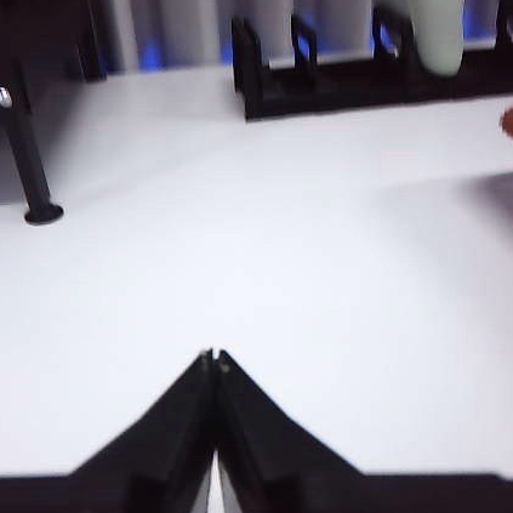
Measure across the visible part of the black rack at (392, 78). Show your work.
Physical span ≈ 7.7 cm
Edge pixels: (409, 21), (415, 102)
Span in pixels = √((415 - 409)² + (102 - 21)²) = 81 px
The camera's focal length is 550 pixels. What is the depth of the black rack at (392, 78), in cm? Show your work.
Depth = focal length × physical span / span in pixels = 550 × 7.7 / 81 = 52.3 cm
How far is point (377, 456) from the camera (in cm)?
22.9
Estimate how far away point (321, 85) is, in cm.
57.6
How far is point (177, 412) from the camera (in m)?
0.097
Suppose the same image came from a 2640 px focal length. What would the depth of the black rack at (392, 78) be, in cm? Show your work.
Depth = focal length × physical span / span in pixels = 2640 × 7.7 / 81 = 251.0 cm
